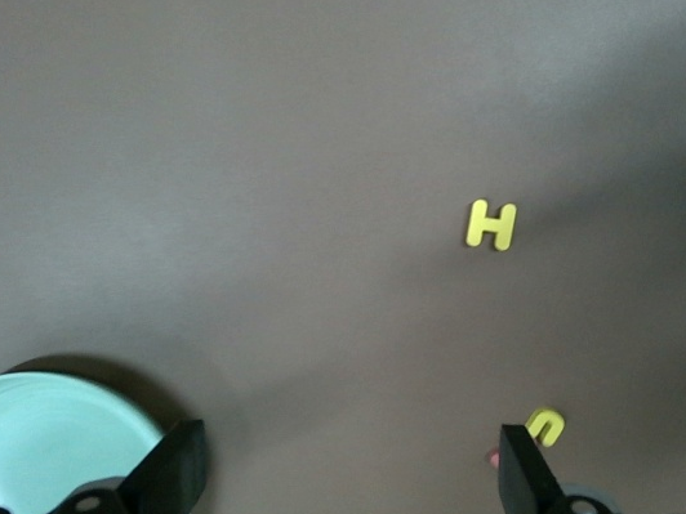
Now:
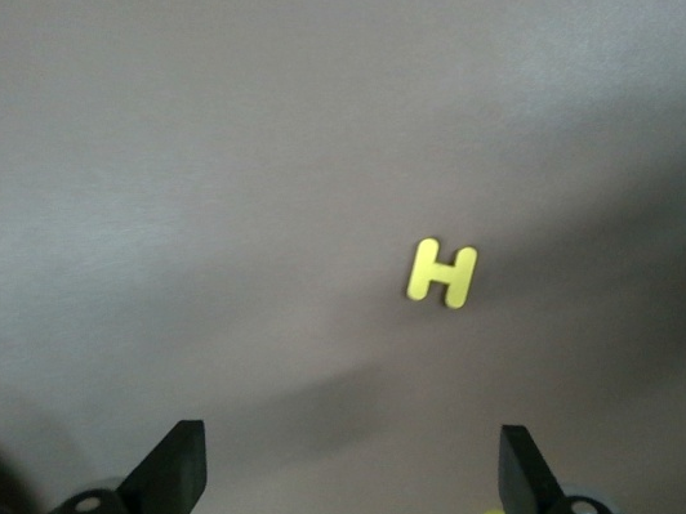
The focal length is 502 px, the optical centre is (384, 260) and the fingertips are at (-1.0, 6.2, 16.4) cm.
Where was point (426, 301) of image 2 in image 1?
[481, 247]
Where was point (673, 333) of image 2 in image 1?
[674, 255]
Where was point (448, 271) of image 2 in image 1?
[495, 223]
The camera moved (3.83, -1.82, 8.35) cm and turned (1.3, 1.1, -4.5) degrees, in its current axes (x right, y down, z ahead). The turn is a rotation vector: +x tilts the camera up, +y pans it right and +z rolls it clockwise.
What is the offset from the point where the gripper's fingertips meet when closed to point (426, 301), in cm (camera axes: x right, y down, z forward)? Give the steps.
In image 1: (481, 247)
Lens distortion: small
Without the rotation = (481, 247) rotated by (-1.3, -1.1, 4.5) degrees = (471, 266)
Parallax in x = 471 − 426 = 45 px
Pixels from centre = 471 − 384 = 87 px
Depth = (focal length × move right − pixels from centre × move ahead) / parallax = (502 × 3.83 − 87 × 8.35) / 45 = (1922.66 − 726.45) / 45 = 1196.21 / 45 = 26.6 cm
Right of the camera = (x − centre x) × depth / focal length = (426 − 384) × 26.6 / 502 = 2.2 cm
Down from the camera = (y − centre y) × depth / focal length = (301 − 260) × 26.6 / 502 = 2.2 cm
From the fingertips = (right, down, depth) − fingertips = (2.2, 2.2, 26.6) − (-1.0, 6.2, 16.4) = (3.2, -4.0, 10.2) cm
Between the fingers? no
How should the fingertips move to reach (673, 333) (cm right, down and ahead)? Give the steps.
In image 1: (674, 255)
Lens distortion: small
Without the rotation = (674, 255) rotated by (-1.3, -1.1, 4.5) degrees = (661, 289)
Parallax in y = 289 − 333 = -44 px
Pixels from centre = 289 − 260 = 29 px
Depth = (focal length × move down − pixels from centre × move ahead) / parallax = (502 × (-1.82) − 29 × 8.35) / (-44) = (-913.64 − 242.15) / (-44) = -1155.79 / (-44) = 26.3 cm
Right of the camera ≈ 15.3 cm
Down from the camera ≈ 3.9 cm
From the fingertips = (right, down, depth) − fingertips = (15.3, 3.9, 26.3) − (-1.0, 6.2, 16.4) = (16.3, -2.3, 9.9) cm
Between the fingers? no
